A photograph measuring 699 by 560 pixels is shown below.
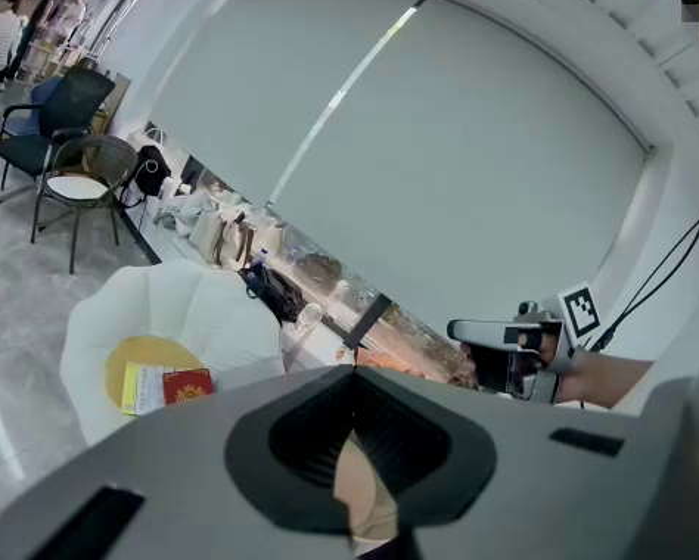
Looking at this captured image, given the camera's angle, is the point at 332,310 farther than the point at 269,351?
Yes

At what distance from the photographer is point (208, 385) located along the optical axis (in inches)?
26.88

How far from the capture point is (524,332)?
218 mm

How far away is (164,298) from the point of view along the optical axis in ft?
2.55

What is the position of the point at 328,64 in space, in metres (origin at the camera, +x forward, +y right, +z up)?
(0.962, -0.126, 1.251)

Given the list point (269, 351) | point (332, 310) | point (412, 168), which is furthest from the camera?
point (332, 310)

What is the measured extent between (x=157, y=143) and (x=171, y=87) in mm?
523

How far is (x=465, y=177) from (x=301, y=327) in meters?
1.09

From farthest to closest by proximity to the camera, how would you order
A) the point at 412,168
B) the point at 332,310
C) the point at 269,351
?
the point at 332,310 → the point at 412,168 → the point at 269,351

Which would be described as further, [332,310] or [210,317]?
[332,310]

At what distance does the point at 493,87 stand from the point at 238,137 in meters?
1.51

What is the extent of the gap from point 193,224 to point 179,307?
1.624 ft

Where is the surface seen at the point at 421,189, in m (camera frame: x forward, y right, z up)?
(1.002, 0.349, 0.437)

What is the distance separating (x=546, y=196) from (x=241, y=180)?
169.9 cm

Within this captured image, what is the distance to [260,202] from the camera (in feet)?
3.93

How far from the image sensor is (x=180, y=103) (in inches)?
47.15

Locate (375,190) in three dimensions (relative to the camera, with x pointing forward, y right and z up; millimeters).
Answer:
(1052, 129, 443)

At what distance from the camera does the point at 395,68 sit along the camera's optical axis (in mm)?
899

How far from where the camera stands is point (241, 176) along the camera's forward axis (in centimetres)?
119.4

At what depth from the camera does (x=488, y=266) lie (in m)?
0.99

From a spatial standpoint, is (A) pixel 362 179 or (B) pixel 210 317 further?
(A) pixel 362 179

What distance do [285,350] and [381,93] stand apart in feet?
4.70

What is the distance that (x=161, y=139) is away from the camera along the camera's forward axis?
1.34 meters
